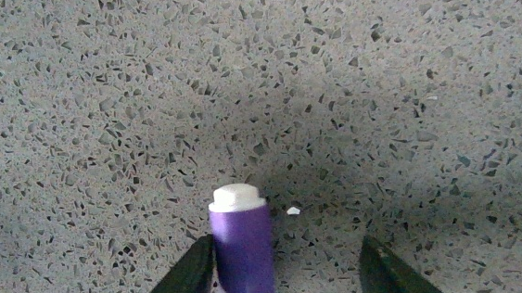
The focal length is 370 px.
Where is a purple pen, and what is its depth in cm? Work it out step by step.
Location: (239, 213)
Edges: (220, 291), (273, 285)
Size in the image = √((273 - 220)² + (291 - 285)²) = 53 px
True size ≈ 1.4 cm
Depth = focal length × true size / size in the image = 370 × 1.4 / 53 = 9.8 cm
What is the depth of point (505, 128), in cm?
9.8
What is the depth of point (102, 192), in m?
0.114
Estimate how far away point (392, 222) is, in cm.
10.3
